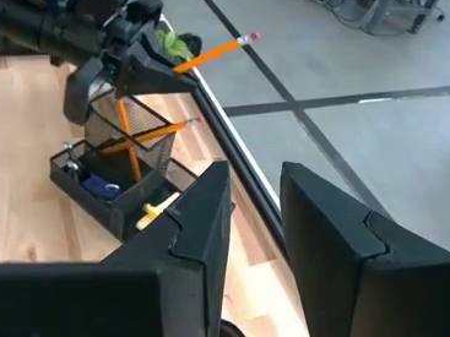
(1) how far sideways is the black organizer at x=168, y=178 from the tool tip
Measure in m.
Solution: 0.09 m to the left
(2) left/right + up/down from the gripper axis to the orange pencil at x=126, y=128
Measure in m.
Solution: 0.13 m to the left and 0.13 m down
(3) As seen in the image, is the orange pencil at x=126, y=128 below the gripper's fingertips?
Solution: no
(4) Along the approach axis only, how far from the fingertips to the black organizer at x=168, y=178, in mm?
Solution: 375 mm
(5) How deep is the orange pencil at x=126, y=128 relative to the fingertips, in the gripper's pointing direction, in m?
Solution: 0.35 m
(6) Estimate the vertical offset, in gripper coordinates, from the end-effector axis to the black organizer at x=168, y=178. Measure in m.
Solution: 0.21 m down
